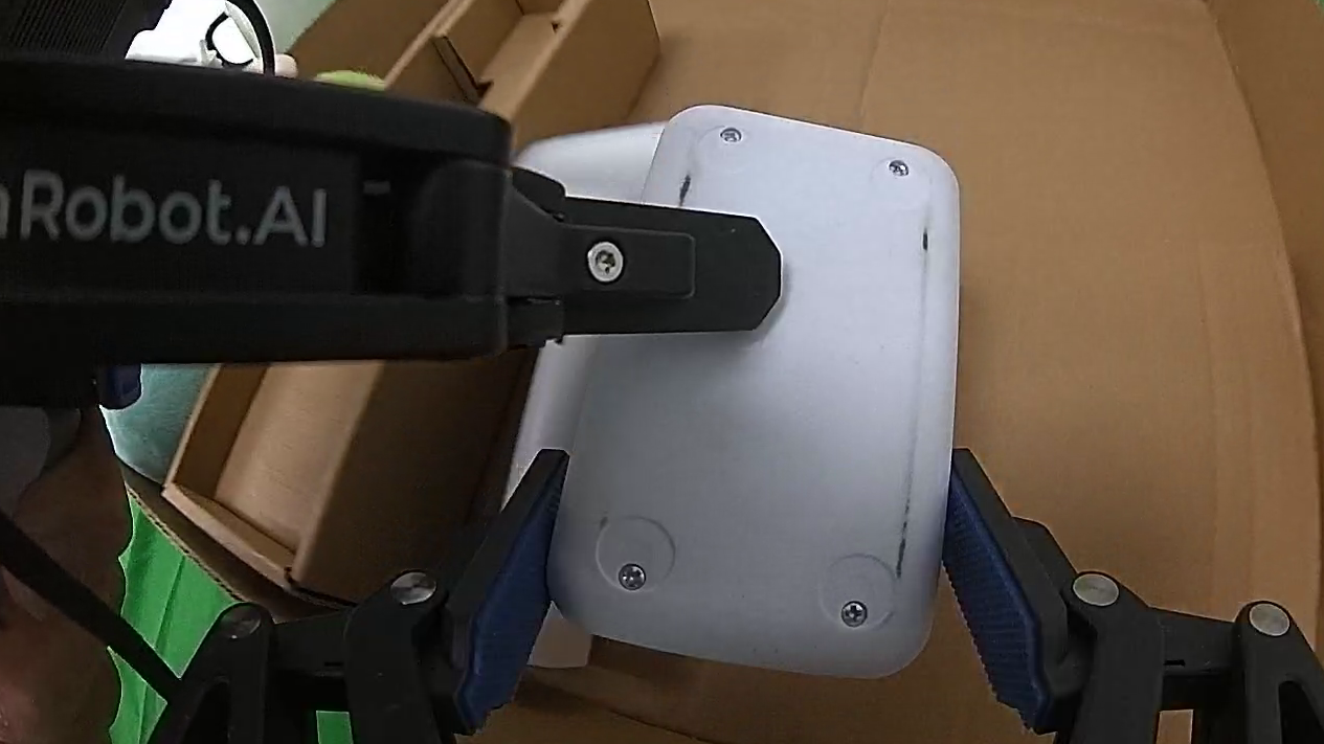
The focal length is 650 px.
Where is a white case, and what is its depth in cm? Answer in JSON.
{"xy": [755, 487], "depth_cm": 10.1}
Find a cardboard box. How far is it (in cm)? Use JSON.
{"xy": [1214, 378], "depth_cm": 16.8}
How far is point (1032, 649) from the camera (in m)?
0.062
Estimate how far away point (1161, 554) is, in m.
0.147
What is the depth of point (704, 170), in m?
0.127
